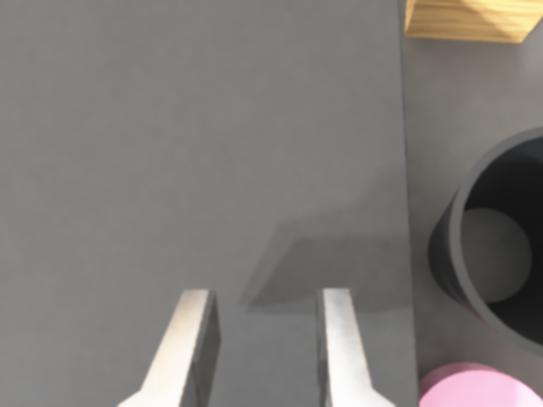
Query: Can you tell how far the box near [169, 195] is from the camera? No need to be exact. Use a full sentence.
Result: The depth at the box near [169, 195] is 17 cm.
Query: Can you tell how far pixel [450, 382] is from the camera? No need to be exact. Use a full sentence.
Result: The depth at pixel [450, 382] is 18 cm.
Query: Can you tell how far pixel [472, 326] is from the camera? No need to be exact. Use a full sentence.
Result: The depth at pixel [472, 326] is 20 cm.
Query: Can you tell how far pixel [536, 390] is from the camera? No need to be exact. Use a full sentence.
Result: The depth at pixel [536, 390] is 19 cm.
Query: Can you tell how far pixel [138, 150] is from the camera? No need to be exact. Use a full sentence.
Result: The depth at pixel [138, 150] is 17 cm.
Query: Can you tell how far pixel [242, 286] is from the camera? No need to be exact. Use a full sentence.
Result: The depth at pixel [242, 286] is 16 cm.
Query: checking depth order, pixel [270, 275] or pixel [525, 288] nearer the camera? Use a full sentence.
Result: Of pixel [270, 275] and pixel [525, 288], the shallower in depth is pixel [270, 275].
